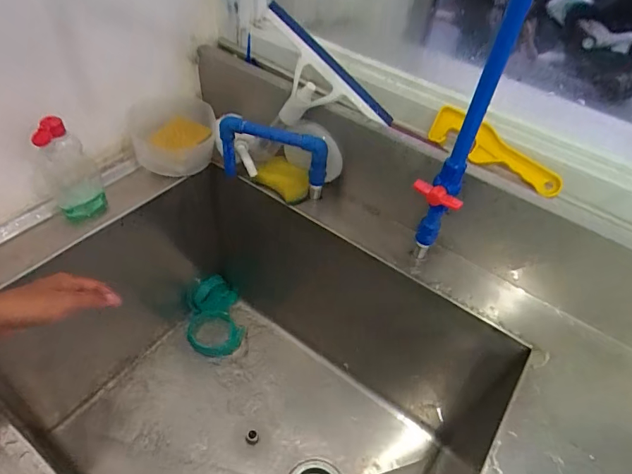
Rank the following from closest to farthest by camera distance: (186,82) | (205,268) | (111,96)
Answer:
(111,96)
(186,82)
(205,268)

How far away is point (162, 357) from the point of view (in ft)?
2.981

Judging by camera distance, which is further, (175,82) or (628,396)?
(175,82)

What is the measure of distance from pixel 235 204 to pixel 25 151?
31.8cm

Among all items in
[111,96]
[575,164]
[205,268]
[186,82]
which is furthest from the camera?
[205,268]

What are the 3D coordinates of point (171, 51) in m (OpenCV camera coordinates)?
(-0.265, -0.338, 0.780)

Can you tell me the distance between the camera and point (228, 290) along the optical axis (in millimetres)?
993

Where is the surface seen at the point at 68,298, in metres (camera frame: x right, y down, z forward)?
(-0.276, 0.068, 0.476)

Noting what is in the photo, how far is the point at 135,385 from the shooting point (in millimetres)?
864

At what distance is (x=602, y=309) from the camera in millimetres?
597

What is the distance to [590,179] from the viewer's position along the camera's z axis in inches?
23.36

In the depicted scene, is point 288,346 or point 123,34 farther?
point 288,346

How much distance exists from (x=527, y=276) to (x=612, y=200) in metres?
0.153

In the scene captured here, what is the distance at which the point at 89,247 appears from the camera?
2.964 ft

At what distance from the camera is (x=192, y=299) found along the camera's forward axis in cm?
96.6

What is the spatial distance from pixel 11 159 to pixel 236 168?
330 mm

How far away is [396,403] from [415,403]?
0.152 feet

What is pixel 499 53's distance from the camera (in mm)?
432

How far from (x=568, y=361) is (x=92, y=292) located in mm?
666

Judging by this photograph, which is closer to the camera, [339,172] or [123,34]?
[123,34]

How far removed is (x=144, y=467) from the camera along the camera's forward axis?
0.785m

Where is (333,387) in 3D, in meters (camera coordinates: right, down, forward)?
(0.038, 0.320, 0.908)

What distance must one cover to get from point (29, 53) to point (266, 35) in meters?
0.359
